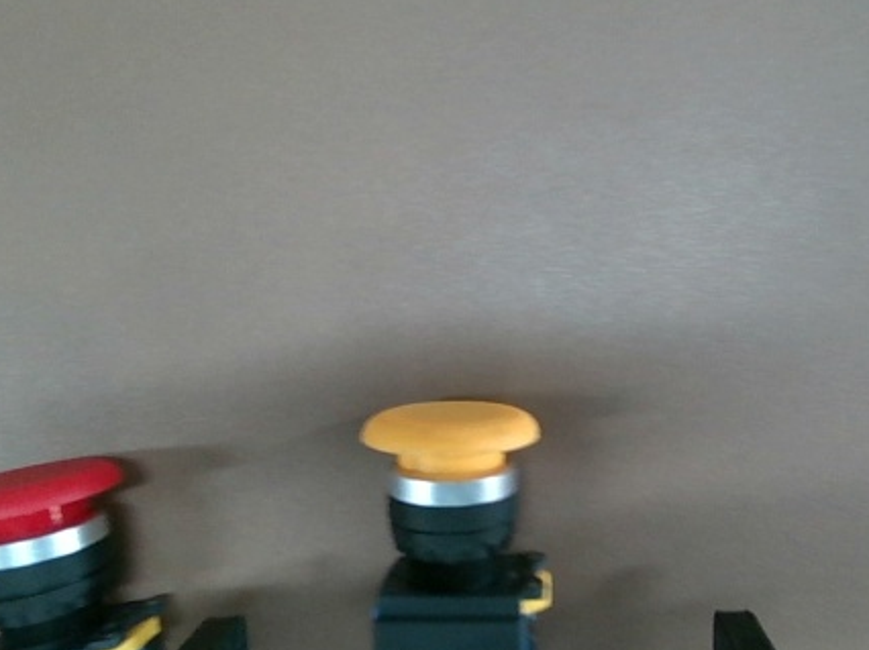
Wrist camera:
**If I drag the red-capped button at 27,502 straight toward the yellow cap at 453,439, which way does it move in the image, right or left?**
right

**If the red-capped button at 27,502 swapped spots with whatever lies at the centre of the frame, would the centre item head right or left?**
left

